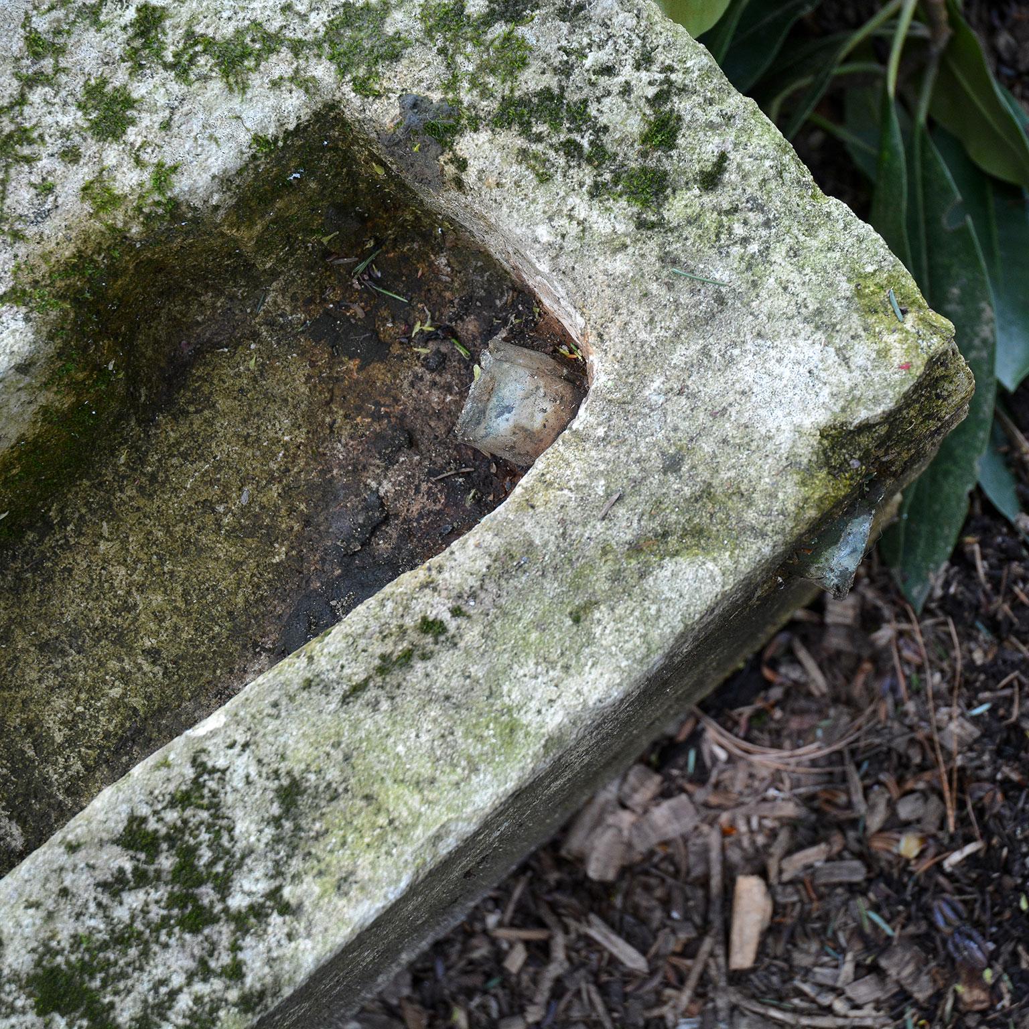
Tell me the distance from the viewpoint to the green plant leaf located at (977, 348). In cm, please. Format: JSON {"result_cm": 57.8}
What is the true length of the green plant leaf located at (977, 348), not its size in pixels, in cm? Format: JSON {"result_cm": 19.0}
